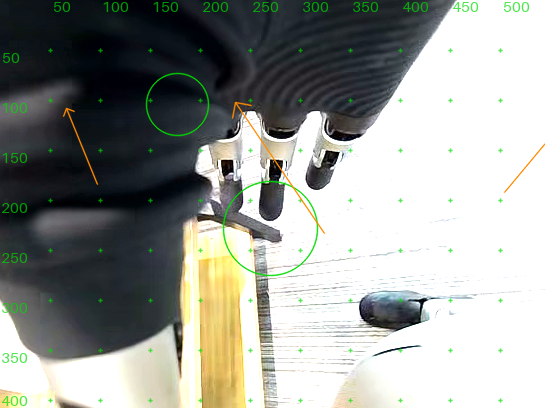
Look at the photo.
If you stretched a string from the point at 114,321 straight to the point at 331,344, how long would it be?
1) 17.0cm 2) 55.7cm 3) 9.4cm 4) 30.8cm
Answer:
2
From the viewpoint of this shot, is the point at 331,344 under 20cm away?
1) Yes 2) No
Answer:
2
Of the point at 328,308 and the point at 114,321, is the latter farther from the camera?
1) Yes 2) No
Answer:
2
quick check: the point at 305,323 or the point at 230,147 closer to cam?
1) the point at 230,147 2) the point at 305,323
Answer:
1
